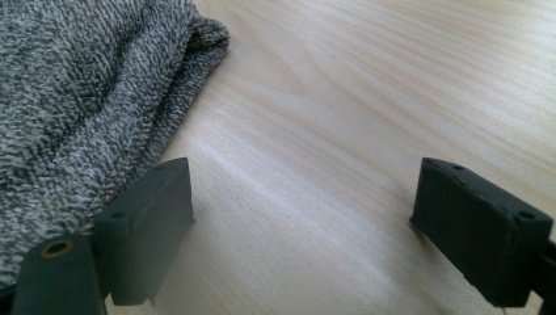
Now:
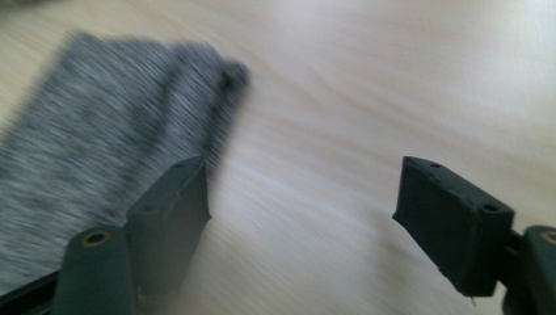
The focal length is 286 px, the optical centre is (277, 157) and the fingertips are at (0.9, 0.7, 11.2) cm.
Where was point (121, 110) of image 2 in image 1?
[62, 55]
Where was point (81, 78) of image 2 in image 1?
[28, 12]
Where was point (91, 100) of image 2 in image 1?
[30, 38]
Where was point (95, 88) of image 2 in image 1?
[40, 26]
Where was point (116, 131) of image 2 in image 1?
[53, 80]
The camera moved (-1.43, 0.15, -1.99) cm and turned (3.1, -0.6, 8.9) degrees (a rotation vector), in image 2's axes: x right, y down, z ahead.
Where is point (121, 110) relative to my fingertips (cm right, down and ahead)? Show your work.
Same point in image 1: (62, 55)
Lens distortion: small
Without the rotation = (62, 55) rotated by (-3.1, 0.6, -8.9) degrees = (58, 106)
Shift in x = 58 - 121 = -63 px
Pixels from centre = 58 - 277 = -219 px
Depth = (focal length · move right - pixels from centre · move ahead) / shift = (286 · (-1.43) - (-219) · (-1.99)) / (-63) = (-408.98 - 435.81) / (-63) = -844.79 / (-63) = 13.4 cm
Right of the camera = (x - centre x) · depth / focal length = (121 - 277) · 13.4 / 286 = -7.3 cm
Down from the camera = (y - centre y) · depth / focal length = (110 - 157) · 13.4 / 286 = -2.2 cm
Offset = (right, down, depth) - fingertips = (-7.3, -2.2, 13.4) - (0.9, 0.7, 11.2) = (-8.2, -2.9, 2.2) cm
Between the fingers? no
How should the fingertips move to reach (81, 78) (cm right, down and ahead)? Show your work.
Same point in image 1: (28, 12)
Lens distortion: small
Without the rotation = (28, 12) rotated by (-3.1, 0.6, -8.9) degrees = (21, 70)
Shift in x = 21 - 81 = -60 px
Pixels from centre = 21 - 277 = -256 px
Depth = (focal length · move right - pixels from centre · move ahead) / shift = (286 · (-1.43) - (-256) · (-1.99)) / (-60) = (-408.98 - 509.44) / (-60) = -918.42 / (-60) = 15.3 cm
Right of the camera = (x - centre x) · depth / focal length = (81 - 277) · 15.3 / 286 = -10.5 cm
Down from the camera = (y - centre y) · depth / focal length = (78 - 157) · 15.3 / 286 = -4.2 cm
Offset = (right, down, depth) - fingertips = (-10.5, -4.2, 15.3) - (0.9, 0.7, 11.2) = (-11.4, -4.9, 4.1) cm
Between the fingers? no
